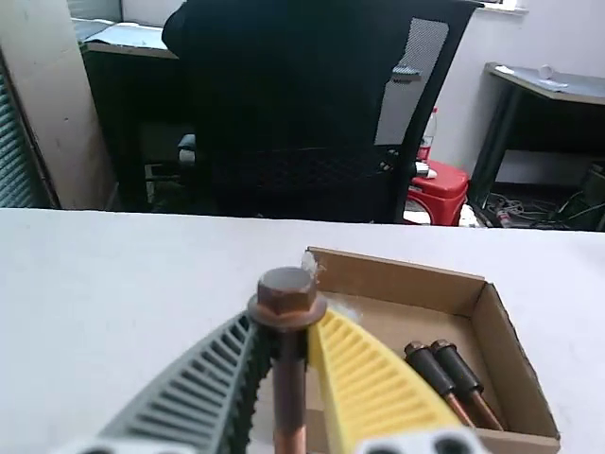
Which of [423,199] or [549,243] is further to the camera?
[423,199]

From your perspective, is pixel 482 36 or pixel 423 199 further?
pixel 482 36

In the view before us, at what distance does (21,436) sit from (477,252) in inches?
15.85

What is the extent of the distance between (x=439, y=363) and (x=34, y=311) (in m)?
0.284

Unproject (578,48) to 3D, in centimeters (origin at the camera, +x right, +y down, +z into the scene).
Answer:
(106.4, -69.5, 165.0)

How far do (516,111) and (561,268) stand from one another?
1471 mm

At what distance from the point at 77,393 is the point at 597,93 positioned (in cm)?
159.1

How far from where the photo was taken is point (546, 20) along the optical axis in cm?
160.1

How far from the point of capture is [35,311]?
0.306 m

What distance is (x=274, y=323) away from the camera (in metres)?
0.112

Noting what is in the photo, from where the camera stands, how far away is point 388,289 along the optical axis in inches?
13.56

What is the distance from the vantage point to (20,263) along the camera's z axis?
346 mm

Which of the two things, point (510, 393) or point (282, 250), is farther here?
point (282, 250)

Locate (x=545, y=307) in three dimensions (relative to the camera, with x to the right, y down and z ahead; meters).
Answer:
(0.214, 0.071, 0.379)

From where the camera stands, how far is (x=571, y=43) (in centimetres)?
163.8

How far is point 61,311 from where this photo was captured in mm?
309

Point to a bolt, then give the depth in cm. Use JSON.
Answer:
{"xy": [288, 388], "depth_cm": 12.3}

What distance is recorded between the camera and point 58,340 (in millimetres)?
288
